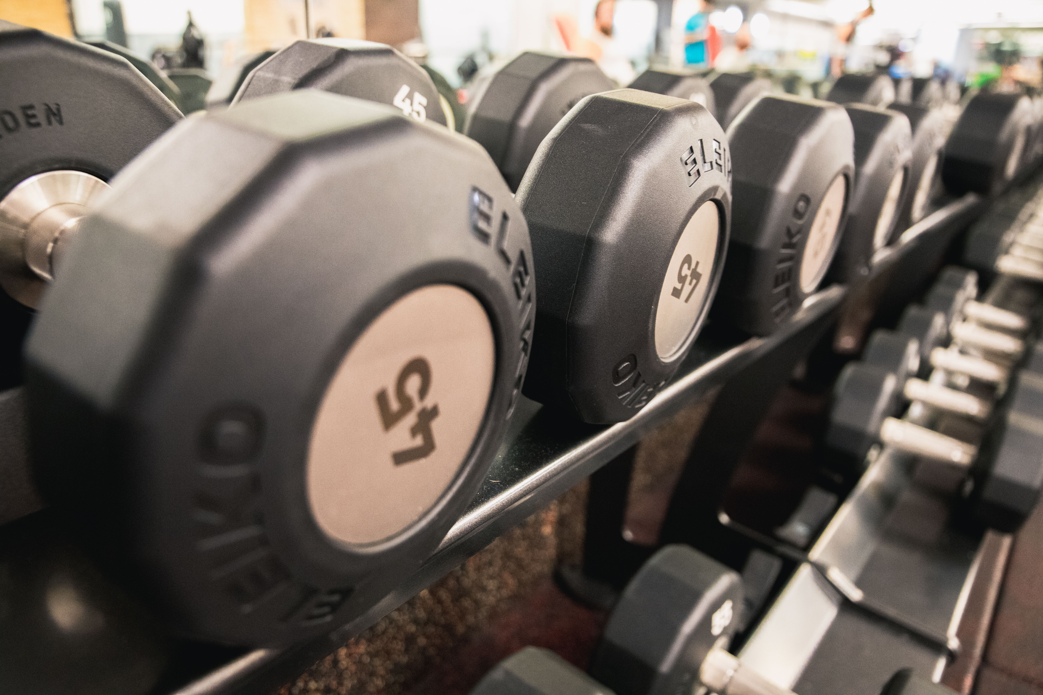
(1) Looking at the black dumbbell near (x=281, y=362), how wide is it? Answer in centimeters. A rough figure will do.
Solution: I'd say 20 cm.
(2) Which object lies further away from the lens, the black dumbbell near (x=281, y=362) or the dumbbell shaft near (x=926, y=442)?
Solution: Looks like the dumbbell shaft.
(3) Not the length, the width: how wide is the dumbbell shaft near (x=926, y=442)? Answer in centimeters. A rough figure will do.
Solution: Roughly 3 cm.
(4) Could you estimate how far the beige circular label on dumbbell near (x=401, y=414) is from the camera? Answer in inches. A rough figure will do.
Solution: Looks like 15 in.
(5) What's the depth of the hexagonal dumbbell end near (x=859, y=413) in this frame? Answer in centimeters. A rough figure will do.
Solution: 100 cm or so.
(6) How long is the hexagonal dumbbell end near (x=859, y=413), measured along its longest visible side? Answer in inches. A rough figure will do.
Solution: 5 in end to end.
